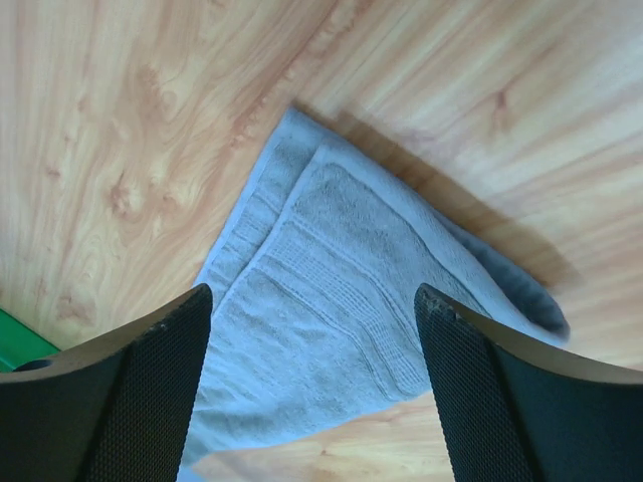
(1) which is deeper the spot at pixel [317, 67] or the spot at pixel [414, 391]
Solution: the spot at pixel [414, 391]
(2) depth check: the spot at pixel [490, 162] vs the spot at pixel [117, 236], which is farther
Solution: the spot at pixel [117, 236]
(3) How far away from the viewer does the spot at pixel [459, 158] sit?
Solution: 17.4 centimetres
